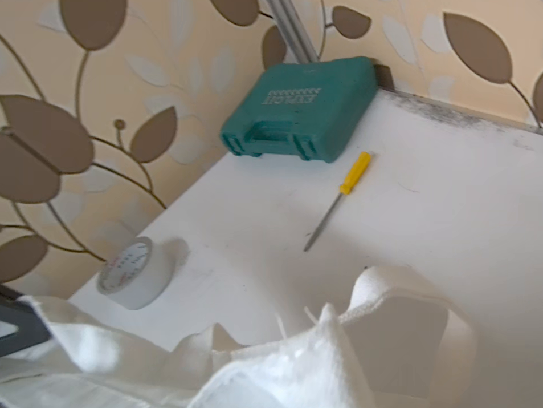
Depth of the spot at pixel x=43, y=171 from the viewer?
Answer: 73.3 centimeters
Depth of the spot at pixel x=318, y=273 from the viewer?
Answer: 47.5 centimeters
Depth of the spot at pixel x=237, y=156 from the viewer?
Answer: 74.3 centimeters
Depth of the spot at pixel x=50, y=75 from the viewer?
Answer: 70.2 centimeters
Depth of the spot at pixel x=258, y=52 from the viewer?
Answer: 84.0 centimeters
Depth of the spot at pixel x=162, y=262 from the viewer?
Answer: 63.3 centimeters
